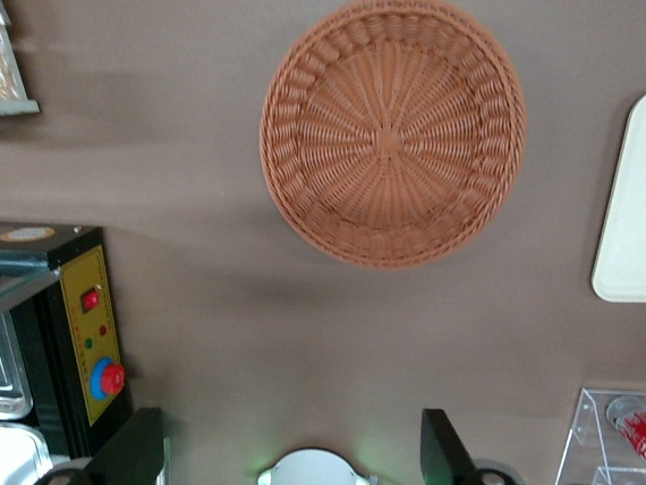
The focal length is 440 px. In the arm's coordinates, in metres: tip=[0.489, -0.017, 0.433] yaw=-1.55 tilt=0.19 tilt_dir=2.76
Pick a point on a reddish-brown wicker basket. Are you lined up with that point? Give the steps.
Reddish-brown wicker basket: pixel (394, 124)
Where the gripper would land: (341, 204)
Gap right in the image ≈ 0.063 m
Gap up in the image ≈ 0.098 m
Image right, in the arm's axes = (cos(yaw), sin(yaw)) = (cos(-1.55), sin(-1.55)) = (0.021, -1.000)
Image up, in the arm's axes = (-sin(yaw), cos(yaw)) = (1.000, 0.021)
Move = gap right × image right + gap up × image up = 0.063 × (0.021, -1.000) + 0.098 × (1.000, 0.021) = (0.099, -0.061) m
Goal = tip + move = (0.489, -0.017) + (0.099, -0.061) = (0.588, -0.078) m
Length of the move = √(0.099² + (-0.061)²) = 0.116 m
Lined up (within 0.02 m)? 0.116 ≥ 0.02, so no
